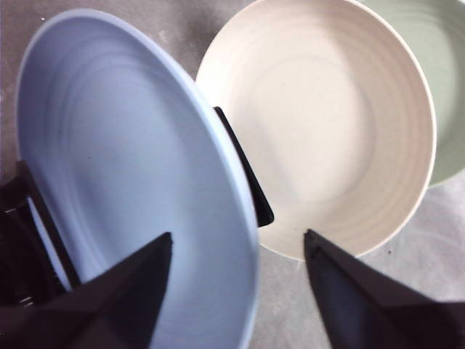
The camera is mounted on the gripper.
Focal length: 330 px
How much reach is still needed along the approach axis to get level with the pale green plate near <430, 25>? 22.1 cm forward.
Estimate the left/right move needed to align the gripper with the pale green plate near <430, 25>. Approximately 17.2 cm to the right.
